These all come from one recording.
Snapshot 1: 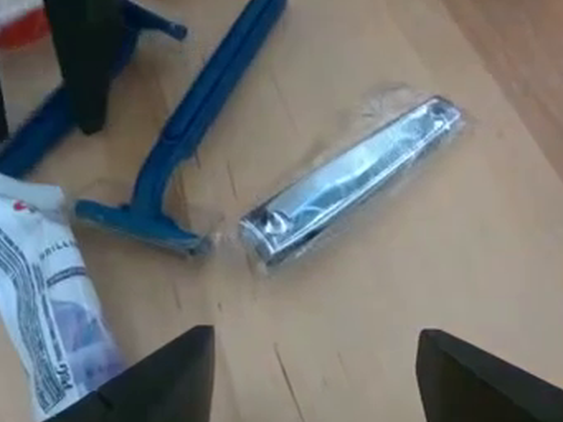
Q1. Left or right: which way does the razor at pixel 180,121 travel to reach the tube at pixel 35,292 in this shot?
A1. left

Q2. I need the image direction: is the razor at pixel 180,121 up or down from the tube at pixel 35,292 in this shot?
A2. up

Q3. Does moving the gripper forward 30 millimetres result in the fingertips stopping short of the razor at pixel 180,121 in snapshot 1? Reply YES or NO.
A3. YES

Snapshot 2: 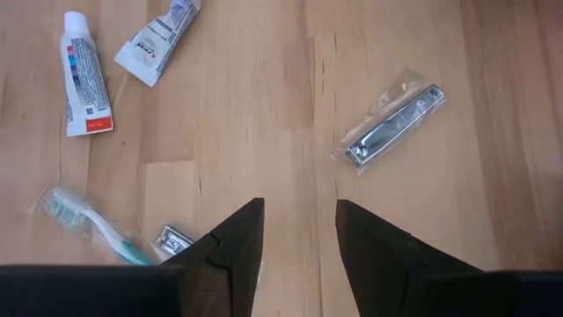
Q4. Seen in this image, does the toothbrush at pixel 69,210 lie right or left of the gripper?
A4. left

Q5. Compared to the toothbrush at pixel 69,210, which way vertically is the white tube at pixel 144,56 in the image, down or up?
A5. up

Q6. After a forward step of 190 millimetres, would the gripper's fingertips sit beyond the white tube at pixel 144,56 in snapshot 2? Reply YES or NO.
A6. YES

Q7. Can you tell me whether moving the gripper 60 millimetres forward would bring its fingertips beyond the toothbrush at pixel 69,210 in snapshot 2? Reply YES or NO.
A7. NO

